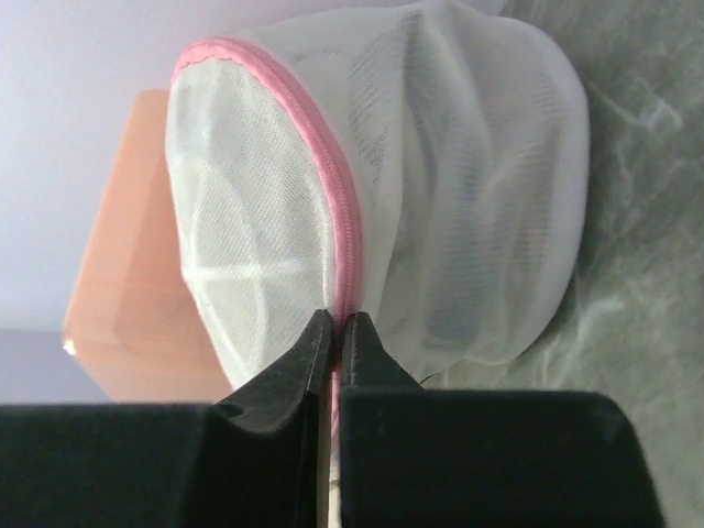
Distance from camera to the spot at pixel column 449, row 73: does it exceed 10 in? Yes or no?
=> no
Which of the two, the spot at pixel column 50, row 228 or the spot at pixel column 150, row 307, is further from the camera? Use a full sentence.
=> Between the spot at pixel column 50, row 228 and the spot at pixel column 150, row 307, the more distant from the lens is the spot at pixel column 50, row 228.
Which object, the spot at pixel column 68, row 151 or the spot at pixel column 681, row 176, has more distance to the camera? Use a full sentence.
=> Given the spot at pixel column 68, row 151 and the spot at pixel column 681, row 176, the farther one from the lens is the spot at pixel column 68, row 151.
In this picture, how far from the camera is the spot at pixel column 360, row 317 in inches? Use a full sentence.
=> The spot at pixel column 360, row 317 sits 5.1 in from the camera.
Straight-line distance, the spot at pixel column 68, row 151 to the spot at pixel column 360, row 317 in inches? Use a full sentence.
=> A string stretched from the spot at pixel column 68, row 151 to the spot at pixel column 360, row 317 would measure 16.0 in.
